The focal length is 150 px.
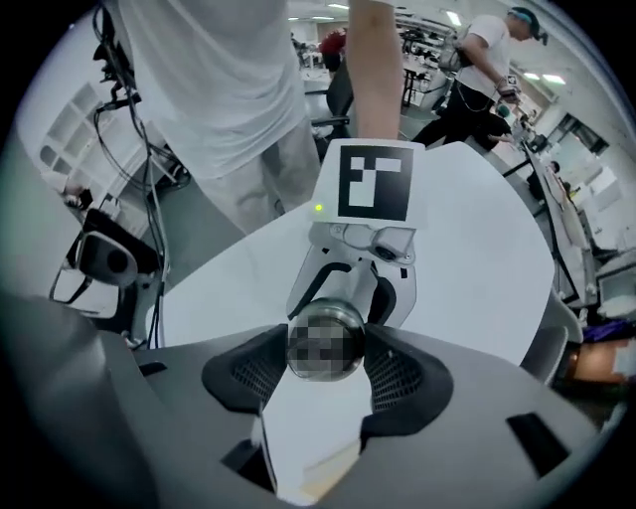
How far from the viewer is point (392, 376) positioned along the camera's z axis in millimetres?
62

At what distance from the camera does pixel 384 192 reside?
0.094 metres

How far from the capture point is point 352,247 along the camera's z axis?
130mm

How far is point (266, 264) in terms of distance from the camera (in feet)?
0.779

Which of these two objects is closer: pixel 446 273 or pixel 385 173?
pixel 385 173

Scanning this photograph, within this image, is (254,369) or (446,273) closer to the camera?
(254,369)

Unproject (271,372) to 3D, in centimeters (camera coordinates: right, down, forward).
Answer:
(-3.2, 7.1, 7.6)

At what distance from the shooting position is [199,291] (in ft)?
0.737

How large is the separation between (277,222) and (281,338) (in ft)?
0.713

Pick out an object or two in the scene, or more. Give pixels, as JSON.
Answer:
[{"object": "lid", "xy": [324, 343]}]

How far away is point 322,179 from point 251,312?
0.215 metres

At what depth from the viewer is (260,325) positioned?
0.211m

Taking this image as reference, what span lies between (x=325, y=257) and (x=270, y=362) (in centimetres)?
9.6

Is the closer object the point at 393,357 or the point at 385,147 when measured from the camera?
the point at 393,357

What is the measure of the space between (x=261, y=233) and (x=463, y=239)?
394 mm

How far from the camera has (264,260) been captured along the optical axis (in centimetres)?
24.0

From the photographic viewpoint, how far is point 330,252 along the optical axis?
0.140 meters

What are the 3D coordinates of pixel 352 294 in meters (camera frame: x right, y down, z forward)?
(0.043, 0.060, 0.226)
